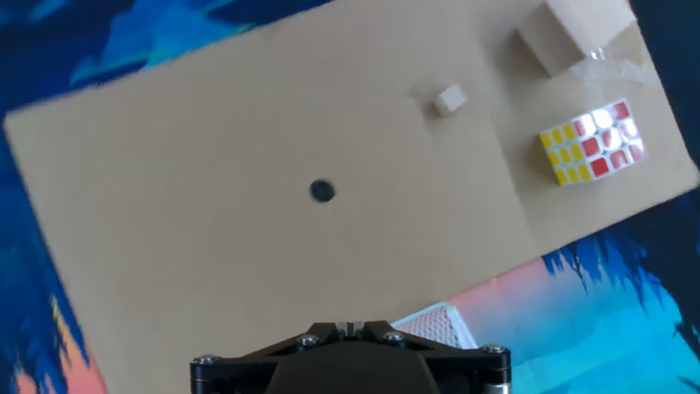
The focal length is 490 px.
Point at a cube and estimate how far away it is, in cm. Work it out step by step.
Pixel: (594, 146)
Edge pixels: (581, 115), (606, 177)
Span in pixels = √((606 − 581)² + (177 − 115)²) = 67 px
Actual span ≈ 5.6 cm
Depth = focal length × actual span ÷ span in pixels = 490 × 5.6 ÷ 67 = 41.0 cm
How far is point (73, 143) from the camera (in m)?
0.424
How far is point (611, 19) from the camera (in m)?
0.420
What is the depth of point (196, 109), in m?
0.438
